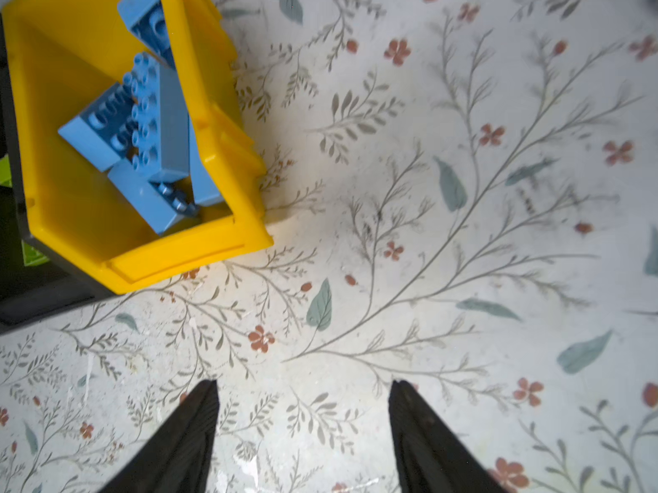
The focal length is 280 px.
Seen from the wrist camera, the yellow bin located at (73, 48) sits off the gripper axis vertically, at 4 in up.
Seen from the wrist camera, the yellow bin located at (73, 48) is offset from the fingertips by 7 in left.
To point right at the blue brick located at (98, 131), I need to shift 5 in left and 2 in up.
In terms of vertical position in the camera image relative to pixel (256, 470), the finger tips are further up.
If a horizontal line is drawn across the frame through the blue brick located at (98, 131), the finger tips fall below it.
